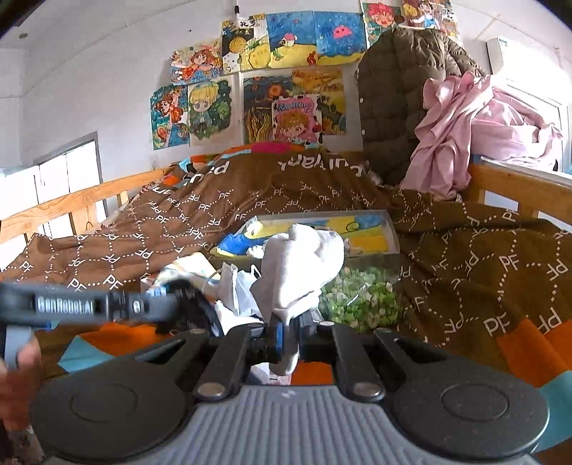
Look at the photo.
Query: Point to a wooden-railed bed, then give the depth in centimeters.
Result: (72, 204), 59.9 cm
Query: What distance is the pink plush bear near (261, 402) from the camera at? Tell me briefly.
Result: I don't see a pink plush bear.
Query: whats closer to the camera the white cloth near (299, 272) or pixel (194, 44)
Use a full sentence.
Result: For the white cloth near (299, 272) versus pixel (194, 44), closer to the camera is the white cloth near (299, 272).
